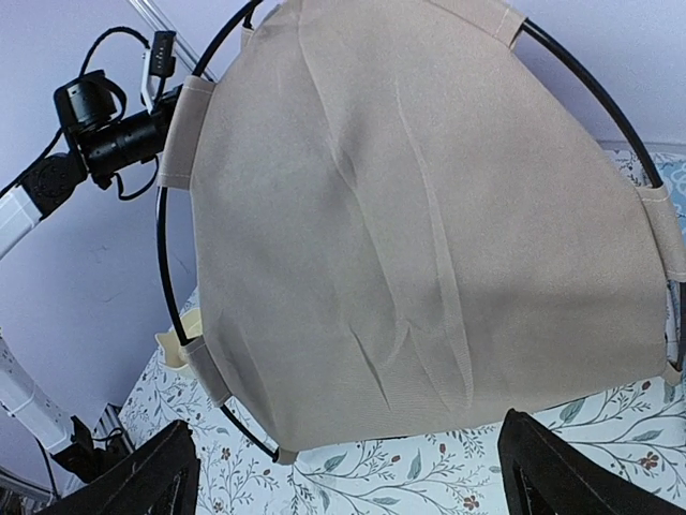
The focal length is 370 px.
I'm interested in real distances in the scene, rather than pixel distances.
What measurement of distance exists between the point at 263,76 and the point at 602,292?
23.4 centimetres

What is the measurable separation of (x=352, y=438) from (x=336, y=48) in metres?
0.31

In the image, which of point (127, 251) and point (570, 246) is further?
point (127, 251)

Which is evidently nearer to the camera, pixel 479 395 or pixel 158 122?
pixel 479 395

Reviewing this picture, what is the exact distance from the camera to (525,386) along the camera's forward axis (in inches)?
9.20

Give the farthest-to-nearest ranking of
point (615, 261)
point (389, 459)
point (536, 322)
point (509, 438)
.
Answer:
point (389, 459)
point (536, 322)
point (615, 261)
point (509, 438)

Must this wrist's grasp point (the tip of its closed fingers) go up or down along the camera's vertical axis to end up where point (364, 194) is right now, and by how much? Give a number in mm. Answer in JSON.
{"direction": "up", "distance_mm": 86}

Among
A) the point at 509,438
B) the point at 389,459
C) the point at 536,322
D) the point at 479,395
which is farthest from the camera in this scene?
the point at 389,459

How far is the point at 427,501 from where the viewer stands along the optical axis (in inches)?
11.13

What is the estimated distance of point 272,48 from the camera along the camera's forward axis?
0.19 m

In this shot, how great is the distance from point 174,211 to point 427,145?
0.72 m

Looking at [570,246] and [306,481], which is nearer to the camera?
[570,246]

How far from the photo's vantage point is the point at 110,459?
1.556 feet

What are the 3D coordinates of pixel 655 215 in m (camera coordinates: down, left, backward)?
(-0.021, -0.161, -0.142)

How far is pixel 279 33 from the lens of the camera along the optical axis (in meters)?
0.19

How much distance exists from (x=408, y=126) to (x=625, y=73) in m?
0.39

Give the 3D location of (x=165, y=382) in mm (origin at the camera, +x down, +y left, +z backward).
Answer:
(236, 335, -600)

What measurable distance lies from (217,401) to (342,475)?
16.8 cm

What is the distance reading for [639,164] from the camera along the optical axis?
1.184 feet

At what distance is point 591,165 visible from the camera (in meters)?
0.15

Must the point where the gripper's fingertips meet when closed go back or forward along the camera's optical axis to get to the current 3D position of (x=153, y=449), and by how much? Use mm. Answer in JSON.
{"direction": "back", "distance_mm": 19}

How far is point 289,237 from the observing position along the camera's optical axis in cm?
22.2

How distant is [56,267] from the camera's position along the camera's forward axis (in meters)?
0.57

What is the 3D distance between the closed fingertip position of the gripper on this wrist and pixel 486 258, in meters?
0.13

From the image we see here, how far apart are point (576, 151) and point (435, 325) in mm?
134

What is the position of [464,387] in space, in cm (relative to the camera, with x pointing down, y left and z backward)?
(9.7, -8.8, -24.9)

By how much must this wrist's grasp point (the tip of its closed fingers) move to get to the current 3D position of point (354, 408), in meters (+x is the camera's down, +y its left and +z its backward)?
(0.075, -0.006, -0.196)
